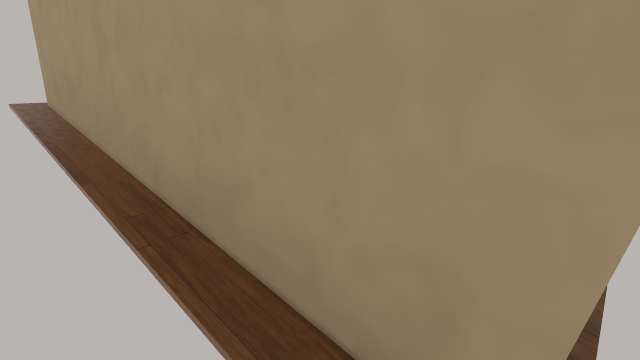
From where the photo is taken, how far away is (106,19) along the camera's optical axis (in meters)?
2.639

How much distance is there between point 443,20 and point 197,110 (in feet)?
4.892

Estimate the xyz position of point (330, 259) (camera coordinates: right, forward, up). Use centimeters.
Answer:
(4.6, 147.3, -35.0)

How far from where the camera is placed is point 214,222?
83.97 inches

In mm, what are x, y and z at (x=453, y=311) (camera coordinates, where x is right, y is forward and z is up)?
(446, 1119, -440)

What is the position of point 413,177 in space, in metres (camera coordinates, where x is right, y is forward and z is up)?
(0.311, 1.115, 0.008)

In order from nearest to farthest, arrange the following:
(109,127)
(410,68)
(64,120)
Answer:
(410,68) < (109,127) < (64,120)

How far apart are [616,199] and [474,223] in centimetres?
33.3

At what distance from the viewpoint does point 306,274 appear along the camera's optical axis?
5.281 ft

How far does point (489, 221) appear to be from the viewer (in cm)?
97.8

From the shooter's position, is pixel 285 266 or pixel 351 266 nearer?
pixel 351 266

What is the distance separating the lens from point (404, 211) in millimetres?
1166

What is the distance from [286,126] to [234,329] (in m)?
0.980

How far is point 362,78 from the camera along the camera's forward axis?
45.96 inches

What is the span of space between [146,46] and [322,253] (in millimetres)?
1868

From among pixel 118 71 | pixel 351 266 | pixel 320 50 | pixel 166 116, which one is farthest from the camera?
pixel 118 71

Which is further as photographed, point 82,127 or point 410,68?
point 82,127

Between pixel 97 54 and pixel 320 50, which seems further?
pixel 97 54

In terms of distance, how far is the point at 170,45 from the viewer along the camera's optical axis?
6.679 ft

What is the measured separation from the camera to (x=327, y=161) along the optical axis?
136.2 centimetres

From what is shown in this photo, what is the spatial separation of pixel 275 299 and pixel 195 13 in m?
1.582

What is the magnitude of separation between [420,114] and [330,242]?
67.7 cm

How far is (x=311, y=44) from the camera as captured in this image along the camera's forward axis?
1290 millimetres
